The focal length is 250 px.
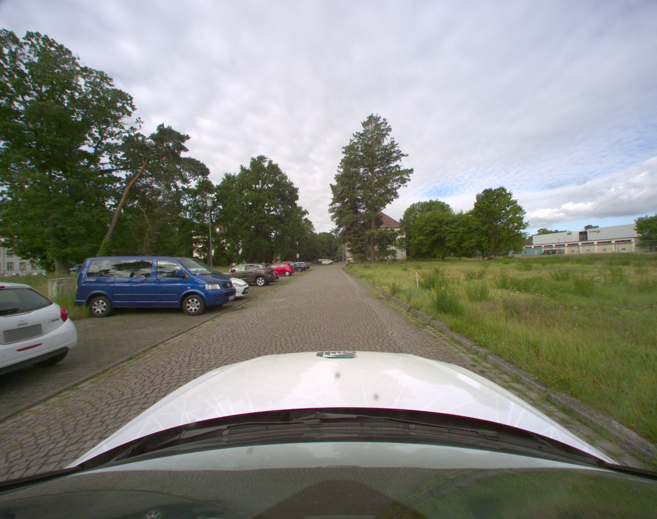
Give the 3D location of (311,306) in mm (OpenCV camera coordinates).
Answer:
(-723, 1585, 8121)

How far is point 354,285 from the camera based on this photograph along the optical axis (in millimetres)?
15047

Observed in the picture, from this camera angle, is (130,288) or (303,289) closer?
(130,288)

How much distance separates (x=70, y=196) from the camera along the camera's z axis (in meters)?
28.1

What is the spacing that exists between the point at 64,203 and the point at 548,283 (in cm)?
4480

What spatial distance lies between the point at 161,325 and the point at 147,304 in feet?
5.42

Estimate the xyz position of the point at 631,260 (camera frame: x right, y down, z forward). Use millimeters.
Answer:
(24991, 204, 20585)

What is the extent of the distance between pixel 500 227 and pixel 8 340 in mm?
42882

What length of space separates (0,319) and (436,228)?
5537cm

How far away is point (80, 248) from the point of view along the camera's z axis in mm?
29370

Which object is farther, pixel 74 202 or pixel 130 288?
pixel 74 202

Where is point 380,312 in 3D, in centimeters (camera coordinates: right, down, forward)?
(140, 156, 719)

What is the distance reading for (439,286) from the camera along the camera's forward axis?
918cm

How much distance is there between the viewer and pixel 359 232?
48686mm

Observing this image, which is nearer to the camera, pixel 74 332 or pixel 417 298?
pixel 74 332

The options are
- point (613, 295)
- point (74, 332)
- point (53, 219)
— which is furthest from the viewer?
point (53, 219)

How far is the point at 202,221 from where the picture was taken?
153 feet

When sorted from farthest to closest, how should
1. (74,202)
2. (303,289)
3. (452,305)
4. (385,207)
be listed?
1. (385,207)
2. (74,202)
3. (303,289)
4. (452,305)

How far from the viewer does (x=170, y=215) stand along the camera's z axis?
110 feet

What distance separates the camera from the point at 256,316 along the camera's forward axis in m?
7.06

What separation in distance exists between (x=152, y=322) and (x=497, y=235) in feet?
154

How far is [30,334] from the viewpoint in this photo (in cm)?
353

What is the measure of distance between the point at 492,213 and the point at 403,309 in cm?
3787
